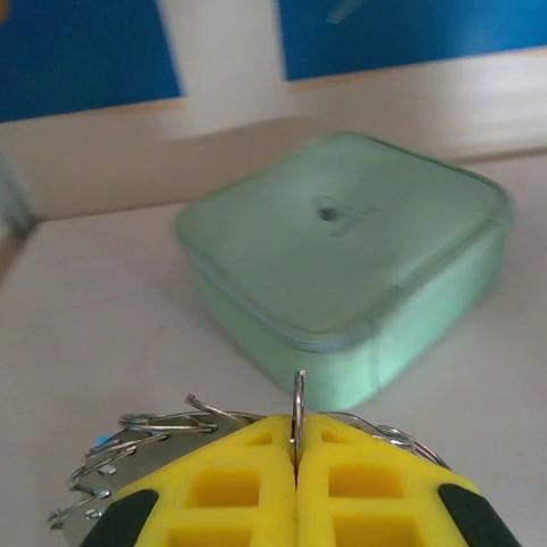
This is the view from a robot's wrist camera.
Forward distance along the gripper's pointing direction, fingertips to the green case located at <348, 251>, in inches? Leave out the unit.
10.4
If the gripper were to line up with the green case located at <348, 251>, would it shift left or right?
right
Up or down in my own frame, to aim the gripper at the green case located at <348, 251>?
down
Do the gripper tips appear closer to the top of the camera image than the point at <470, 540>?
yes
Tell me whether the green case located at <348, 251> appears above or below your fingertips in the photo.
above
